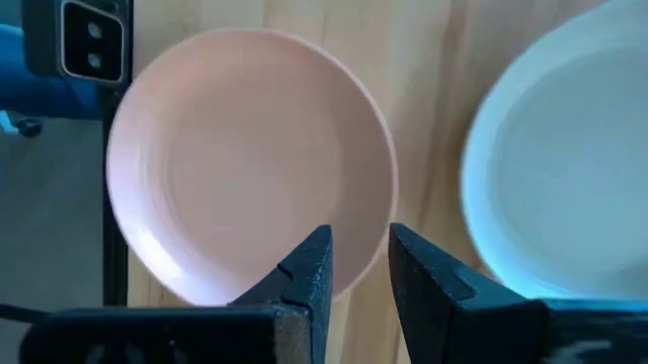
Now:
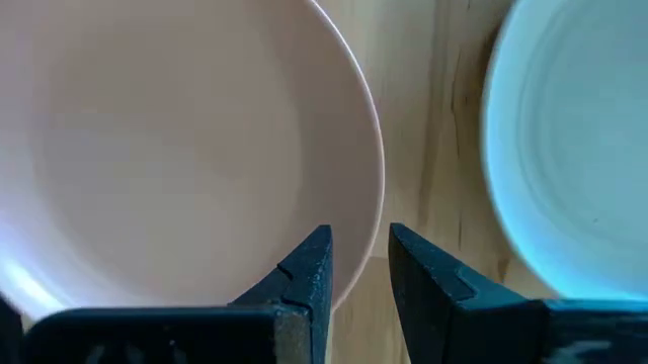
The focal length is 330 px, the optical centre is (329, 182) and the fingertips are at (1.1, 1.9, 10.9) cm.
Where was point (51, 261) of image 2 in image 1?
[171, 244]
